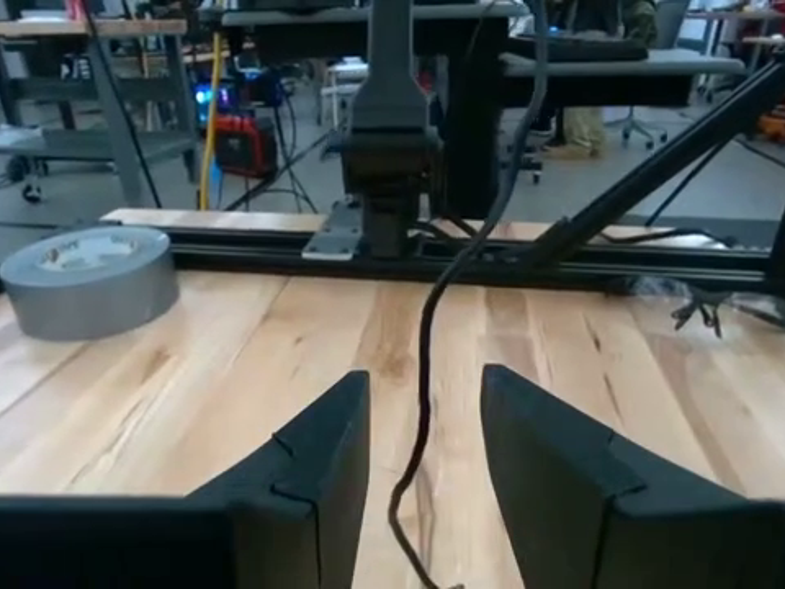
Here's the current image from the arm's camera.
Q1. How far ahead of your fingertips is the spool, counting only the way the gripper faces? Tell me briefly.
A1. Something like 297 mm.

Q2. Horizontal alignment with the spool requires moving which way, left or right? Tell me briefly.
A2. Going by the photo, left.

